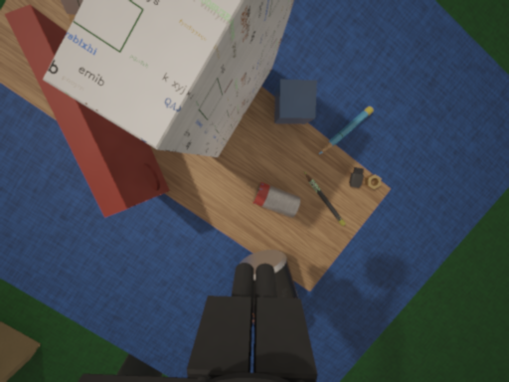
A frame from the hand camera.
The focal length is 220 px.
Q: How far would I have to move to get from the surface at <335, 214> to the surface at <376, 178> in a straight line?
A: 3 inches
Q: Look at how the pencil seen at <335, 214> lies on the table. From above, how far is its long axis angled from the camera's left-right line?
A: 52 degrees
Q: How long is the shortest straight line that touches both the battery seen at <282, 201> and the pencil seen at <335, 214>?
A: 1 inch
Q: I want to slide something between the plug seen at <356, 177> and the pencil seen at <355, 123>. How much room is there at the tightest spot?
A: 2 inches
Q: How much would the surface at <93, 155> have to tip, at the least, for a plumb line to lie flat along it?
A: 90 degrees
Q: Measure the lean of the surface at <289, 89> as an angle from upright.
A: 90 degrees
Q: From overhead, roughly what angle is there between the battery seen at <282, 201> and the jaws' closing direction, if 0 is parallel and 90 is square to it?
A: 20 degrees
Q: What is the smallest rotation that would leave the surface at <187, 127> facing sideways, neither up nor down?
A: 0 degrees
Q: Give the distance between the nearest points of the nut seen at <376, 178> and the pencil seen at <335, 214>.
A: 2 inches
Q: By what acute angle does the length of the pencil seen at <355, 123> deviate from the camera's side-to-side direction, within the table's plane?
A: 41 degrees
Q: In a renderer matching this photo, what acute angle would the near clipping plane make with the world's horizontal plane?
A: 8 degrees
